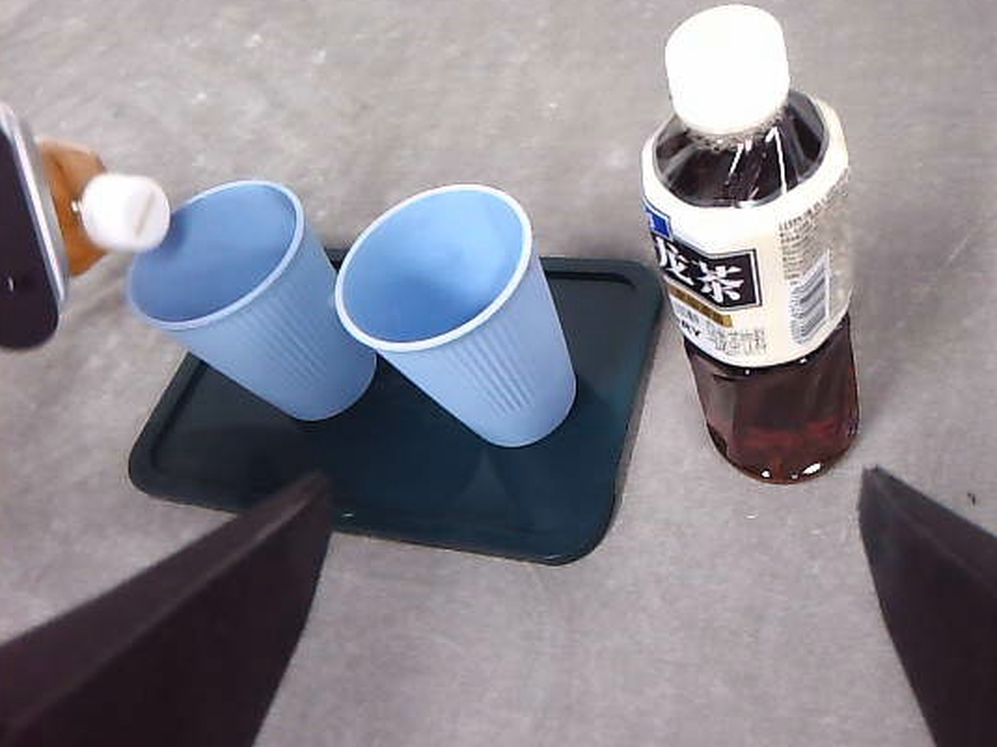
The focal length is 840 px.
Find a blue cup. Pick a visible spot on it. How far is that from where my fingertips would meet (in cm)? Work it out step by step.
Where the fingertips would meet: at (600, 498), depth ≈ 12.3 cm
Blue cup: at (250, 267), depth ≈ 40.8 cm
Forward = object depth - fingertip depth = 40.8 - 12.3 = 28.5 cm
Right of the fingertips ≈ -16.7 cm
Down from the fingertips ≈ -4.4 cm
Total distance = sqrt(forward^2 + right^2 + down^2) = sqrt(28.5^2 + (-16.7)^2 + (-4.4)^2) = 33.3 cm
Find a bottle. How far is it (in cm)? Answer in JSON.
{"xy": [748, 168], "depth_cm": 22.6}
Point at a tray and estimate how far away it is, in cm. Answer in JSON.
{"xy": [416, 477], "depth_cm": 39.8}
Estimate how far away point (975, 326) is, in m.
0.378
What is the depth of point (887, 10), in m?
0.512
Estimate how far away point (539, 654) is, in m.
0.342
